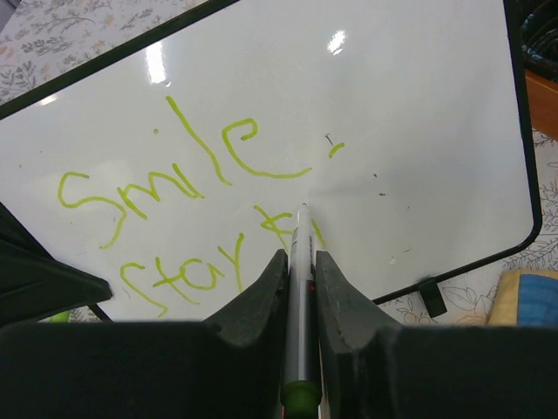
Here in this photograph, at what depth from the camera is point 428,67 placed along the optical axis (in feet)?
0.652

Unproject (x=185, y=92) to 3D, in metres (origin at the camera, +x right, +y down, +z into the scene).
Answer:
(-0.049, -0.061, 0.203)

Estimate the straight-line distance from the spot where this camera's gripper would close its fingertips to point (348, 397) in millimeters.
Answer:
95

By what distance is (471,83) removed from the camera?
0.206m

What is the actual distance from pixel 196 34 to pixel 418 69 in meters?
0.116

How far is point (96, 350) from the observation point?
34mm

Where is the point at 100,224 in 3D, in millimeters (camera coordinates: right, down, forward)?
(-109, 10, 240)

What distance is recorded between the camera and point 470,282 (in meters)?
0.272

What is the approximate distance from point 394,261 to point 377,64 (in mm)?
132

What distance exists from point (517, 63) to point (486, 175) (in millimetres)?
68

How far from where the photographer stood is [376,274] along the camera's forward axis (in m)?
0.263

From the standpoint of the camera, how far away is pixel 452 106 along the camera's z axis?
21.2cm

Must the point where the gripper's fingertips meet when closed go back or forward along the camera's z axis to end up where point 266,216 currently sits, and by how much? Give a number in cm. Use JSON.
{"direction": "forward", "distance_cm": 9.4}

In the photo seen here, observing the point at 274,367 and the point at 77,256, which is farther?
the point at 77,256

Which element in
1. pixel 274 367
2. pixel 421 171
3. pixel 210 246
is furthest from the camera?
pixel 210 246

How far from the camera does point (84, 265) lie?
25.1 centimetres

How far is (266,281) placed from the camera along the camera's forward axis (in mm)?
108

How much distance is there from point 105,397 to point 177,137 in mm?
199

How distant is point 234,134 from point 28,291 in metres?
0.162

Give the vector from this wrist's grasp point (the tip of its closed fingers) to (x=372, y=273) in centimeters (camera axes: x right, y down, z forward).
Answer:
(5.7, 2.5, 11.4)

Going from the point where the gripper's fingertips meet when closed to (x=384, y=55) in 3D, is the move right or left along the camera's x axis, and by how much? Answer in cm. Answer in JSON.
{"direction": "right", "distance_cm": 4.5}

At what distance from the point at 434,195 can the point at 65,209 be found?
0.229m

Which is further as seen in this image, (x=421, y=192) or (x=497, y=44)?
(x=421, y=192)

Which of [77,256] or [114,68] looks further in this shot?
[77,256]

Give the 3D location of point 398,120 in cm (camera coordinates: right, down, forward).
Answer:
(6.9, -5.1, 21.5)

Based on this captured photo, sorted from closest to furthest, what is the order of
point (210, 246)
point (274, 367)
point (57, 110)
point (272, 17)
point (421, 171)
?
point (274, 367) < point (272, 17) < point (57, 110) < point (421, 171) < point (210, 246)

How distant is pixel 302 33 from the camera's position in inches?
7.33
